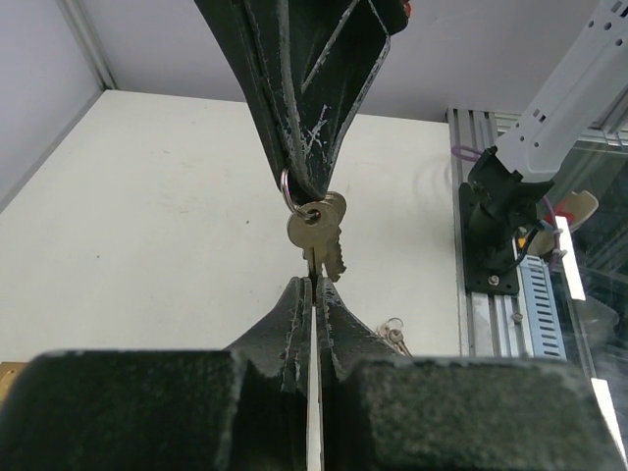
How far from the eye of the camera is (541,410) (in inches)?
1.18

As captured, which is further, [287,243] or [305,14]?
[287,243]

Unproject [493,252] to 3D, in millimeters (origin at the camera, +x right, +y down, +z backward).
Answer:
(250, 19, -535)

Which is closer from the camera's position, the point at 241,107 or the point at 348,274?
the point at 348,274

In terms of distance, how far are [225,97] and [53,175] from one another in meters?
0.36

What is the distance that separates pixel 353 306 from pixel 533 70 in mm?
542

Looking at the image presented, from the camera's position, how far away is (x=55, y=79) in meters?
0.70

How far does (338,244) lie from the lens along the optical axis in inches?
5.42

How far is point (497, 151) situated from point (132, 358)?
0.49 metres

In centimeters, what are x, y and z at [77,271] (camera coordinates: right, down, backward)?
(-33.4, 4.5, -53.6)

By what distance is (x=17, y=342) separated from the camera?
0.47m

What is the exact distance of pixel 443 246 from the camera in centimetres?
55.9

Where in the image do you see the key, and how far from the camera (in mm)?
(316, 228), 134 mm

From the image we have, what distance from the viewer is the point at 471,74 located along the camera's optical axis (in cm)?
69.8

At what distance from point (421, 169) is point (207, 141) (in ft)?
1.25

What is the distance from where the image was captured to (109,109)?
0.76m

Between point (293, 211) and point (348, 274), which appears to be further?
point (348, 274)

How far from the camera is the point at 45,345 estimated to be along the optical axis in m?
0.47
